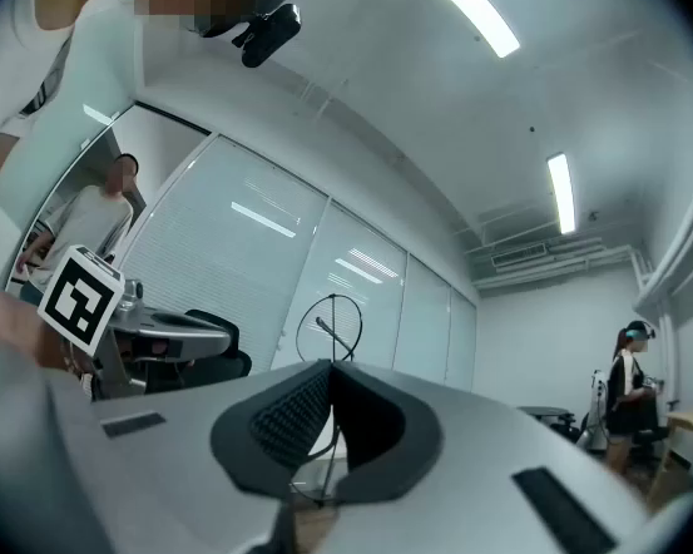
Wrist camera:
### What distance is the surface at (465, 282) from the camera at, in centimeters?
290.0 centimeters

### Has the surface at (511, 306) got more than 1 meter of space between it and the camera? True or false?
true

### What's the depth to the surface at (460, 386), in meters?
2.354 meters

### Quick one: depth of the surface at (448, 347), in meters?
2.261 meters

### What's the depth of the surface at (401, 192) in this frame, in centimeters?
221.5 centimeters

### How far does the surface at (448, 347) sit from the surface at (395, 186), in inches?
86.1 inches

